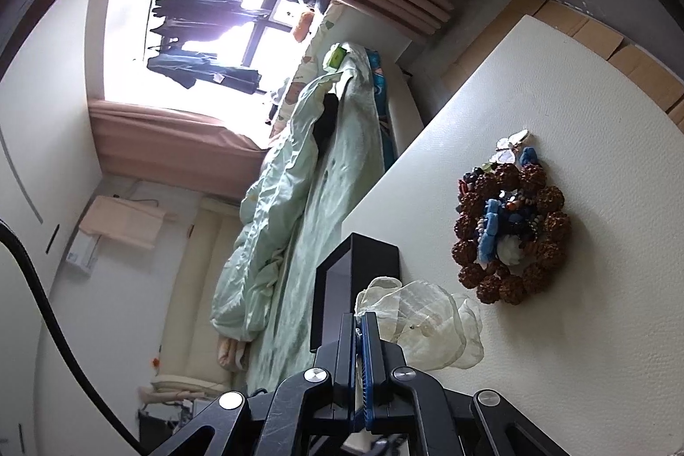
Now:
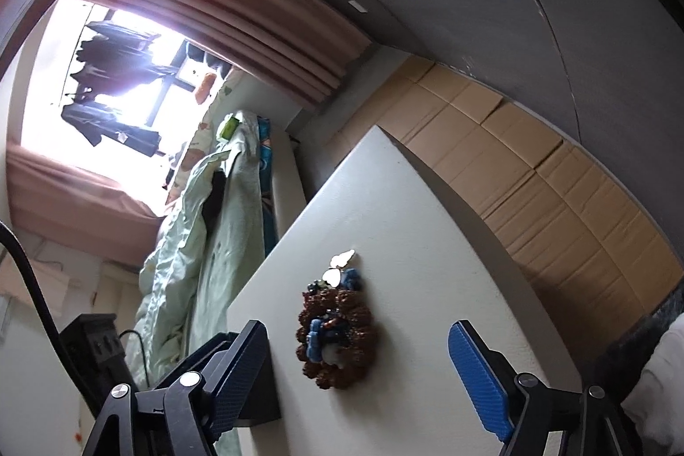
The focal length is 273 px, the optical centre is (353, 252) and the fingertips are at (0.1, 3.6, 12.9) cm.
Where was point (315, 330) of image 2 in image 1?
[494, 211]
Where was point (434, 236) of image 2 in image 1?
[631, 109]
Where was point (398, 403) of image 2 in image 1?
[596, 325]
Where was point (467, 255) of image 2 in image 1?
[673, 130]
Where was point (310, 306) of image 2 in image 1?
[480, 188]
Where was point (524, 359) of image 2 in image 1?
out of view
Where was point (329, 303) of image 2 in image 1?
[510, 180]
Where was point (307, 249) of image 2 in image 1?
[454, 141]
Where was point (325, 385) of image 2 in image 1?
[492, 296]
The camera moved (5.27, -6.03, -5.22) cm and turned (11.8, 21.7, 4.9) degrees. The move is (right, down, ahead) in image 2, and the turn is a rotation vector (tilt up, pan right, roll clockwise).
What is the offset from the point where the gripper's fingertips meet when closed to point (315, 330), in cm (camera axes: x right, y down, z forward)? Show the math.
Same point in image 1: (494, 211)
Lens distortion: too large to triangulate
Depth ~ 22.3 cm
Right of the camera ~ -3.2 cm
Down from the camera ~ 6.6 cm
Offset = (right, down, depth) - fingertips = (-3.2, 6.6, 22.3) - (0.1, 3.6, 12.9) = (-3.3, 3.0, 9.4) cm
Between the fingers? no
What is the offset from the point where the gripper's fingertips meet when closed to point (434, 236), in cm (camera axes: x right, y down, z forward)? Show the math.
Same point in image 1: (631, 109)
Lens distortion: too large to triangulate
Depth ~ 19.8 cm
Right of the camera ~ 6.1 cm
Down from the camera ~ -1.3 cm
Offset = (right, down, depth) - fingertips = (6.1, -1.3, 19.8) - (0.1, 3.6, 12.9) = (6.0, -4.9, 6.9) cm
Between the fingers? no
